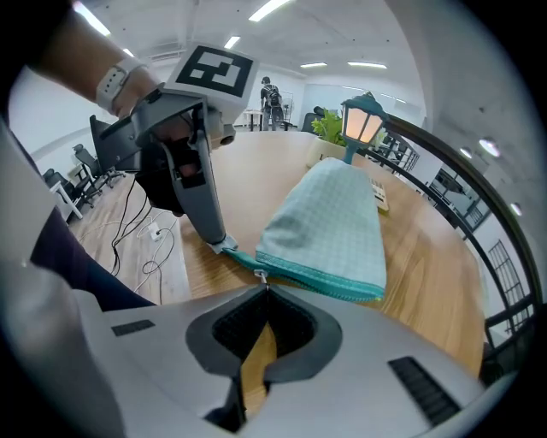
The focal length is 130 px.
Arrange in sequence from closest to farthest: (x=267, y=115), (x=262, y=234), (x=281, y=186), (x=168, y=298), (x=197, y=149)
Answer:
(x=197, y=149) < (x=262, y=234) < (x=281, y=186) < (x=168, y=298) < (x=267, y=115)

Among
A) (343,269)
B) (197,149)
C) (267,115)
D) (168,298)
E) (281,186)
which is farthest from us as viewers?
(267,115)

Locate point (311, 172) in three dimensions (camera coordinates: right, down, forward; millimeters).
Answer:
(56, -67, 170)

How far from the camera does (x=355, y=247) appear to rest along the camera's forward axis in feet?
0.42

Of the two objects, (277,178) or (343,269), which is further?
(277,178)

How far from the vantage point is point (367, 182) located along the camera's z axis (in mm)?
158

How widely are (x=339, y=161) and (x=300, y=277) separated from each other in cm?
16.2

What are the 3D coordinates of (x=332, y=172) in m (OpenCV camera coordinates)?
(0.079, -0.062, 0.152)

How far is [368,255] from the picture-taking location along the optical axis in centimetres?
12.0

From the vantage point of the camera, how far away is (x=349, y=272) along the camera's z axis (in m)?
0.11

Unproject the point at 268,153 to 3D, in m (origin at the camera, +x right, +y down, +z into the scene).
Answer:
(-0.007, -0.204, 0.366)

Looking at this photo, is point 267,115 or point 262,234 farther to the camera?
point 267,115

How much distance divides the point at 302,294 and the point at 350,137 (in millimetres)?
225

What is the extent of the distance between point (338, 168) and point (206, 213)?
166 millimetres

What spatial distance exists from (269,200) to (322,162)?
0.10 metres

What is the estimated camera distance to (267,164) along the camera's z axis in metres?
0.31

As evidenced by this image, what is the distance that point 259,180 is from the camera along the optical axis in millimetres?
250

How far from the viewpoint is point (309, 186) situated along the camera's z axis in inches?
6.04

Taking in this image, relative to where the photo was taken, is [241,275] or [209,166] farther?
[241,275]

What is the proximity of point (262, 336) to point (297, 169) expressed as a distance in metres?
0.32

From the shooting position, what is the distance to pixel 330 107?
2994 mm

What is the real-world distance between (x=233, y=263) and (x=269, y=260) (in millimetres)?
39

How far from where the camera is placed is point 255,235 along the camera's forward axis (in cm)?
15.5
